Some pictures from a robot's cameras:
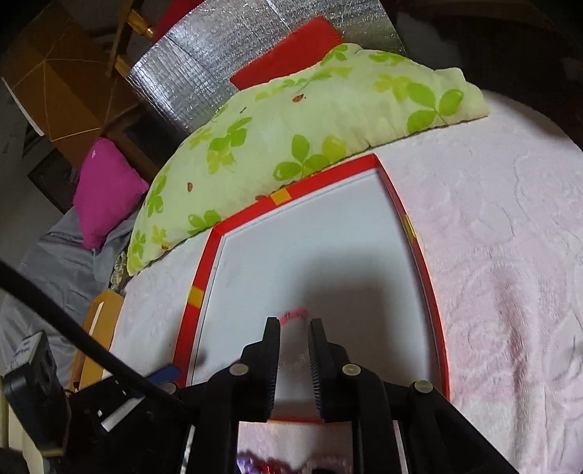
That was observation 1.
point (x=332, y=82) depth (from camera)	309 mm
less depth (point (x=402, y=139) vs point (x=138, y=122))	Point (x=402, y=139)
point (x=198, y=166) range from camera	414 mm
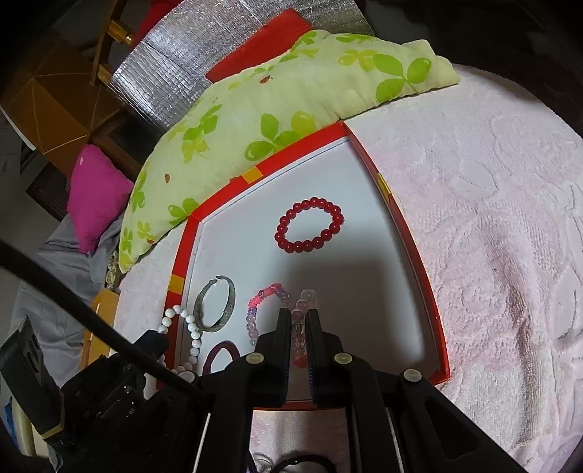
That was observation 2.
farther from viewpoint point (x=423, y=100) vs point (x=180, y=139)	Point (x=180, y=139)
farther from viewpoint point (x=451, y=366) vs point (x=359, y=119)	Point (x=359, y=119)
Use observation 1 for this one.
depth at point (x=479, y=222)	173 mm
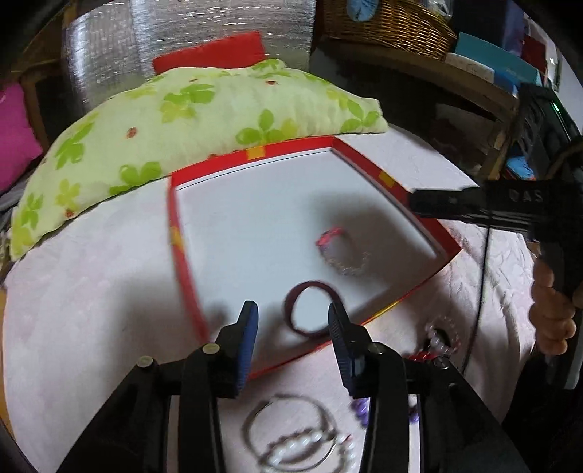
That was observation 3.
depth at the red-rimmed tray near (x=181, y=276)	162 mm
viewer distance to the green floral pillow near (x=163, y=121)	265 mm
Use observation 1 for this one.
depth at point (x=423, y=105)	259 mm
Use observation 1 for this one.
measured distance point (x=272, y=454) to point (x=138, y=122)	1169 mm
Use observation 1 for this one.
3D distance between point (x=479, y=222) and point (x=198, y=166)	444 mm
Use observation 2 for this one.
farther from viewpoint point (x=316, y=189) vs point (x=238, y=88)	Point (x=238, y=88)
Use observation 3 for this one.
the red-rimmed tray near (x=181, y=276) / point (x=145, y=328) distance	67 mm
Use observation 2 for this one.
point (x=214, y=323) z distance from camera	212 mm
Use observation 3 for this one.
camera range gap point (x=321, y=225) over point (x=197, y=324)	93 mm
